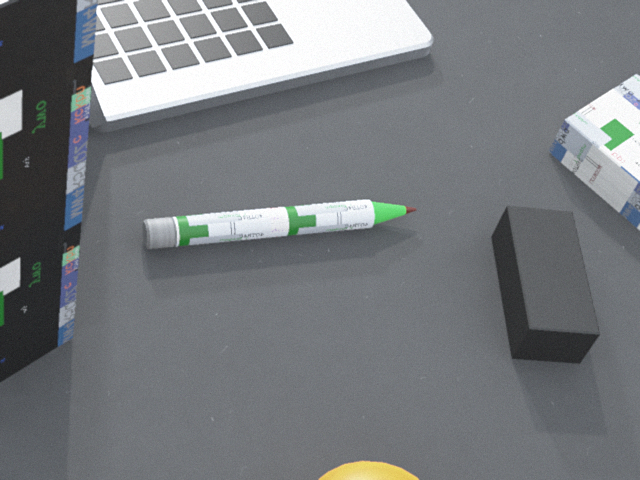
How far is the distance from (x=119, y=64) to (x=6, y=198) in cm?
21.8

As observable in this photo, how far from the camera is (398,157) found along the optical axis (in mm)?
641

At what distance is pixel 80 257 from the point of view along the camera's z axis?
1.836 feet

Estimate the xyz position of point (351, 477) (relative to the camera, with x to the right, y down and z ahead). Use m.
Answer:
(0.012, 0.090, 0.457)

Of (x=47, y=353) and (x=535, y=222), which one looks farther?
(x=535, y=222)

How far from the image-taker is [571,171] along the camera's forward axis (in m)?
0.660

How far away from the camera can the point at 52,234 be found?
459 millimetres

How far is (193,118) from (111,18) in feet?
0.240

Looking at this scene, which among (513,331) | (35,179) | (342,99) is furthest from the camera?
(342,99)

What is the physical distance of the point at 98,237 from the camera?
569 mm

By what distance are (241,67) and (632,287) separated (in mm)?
235

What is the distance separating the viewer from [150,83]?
62.1 centimetres

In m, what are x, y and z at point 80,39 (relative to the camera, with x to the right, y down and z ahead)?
(-0.078, -0.065, 0.388)

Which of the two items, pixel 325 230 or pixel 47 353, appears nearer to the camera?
pixel 47 353

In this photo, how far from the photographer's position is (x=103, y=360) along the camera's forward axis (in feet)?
1.733

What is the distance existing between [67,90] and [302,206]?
20.4 centimetres

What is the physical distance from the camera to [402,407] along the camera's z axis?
0.544 m

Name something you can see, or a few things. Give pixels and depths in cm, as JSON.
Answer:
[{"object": "box", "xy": [544, 285], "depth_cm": 57.0}]
